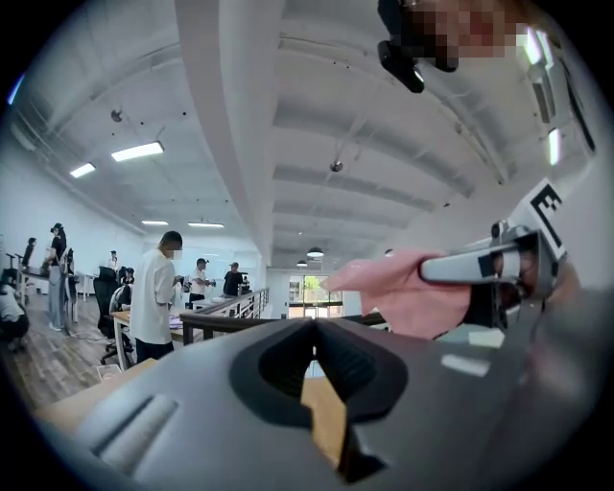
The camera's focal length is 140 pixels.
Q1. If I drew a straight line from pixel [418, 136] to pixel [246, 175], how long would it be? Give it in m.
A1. 3.23

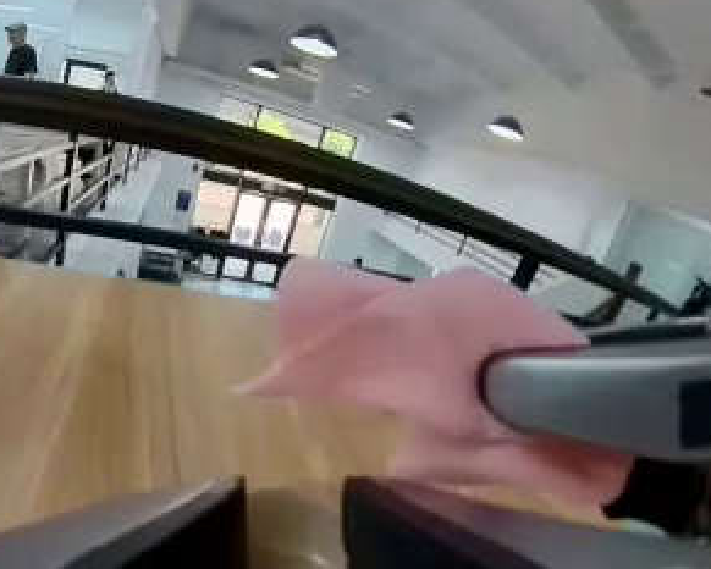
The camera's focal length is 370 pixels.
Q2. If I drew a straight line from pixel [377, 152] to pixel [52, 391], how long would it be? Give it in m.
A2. 7.88

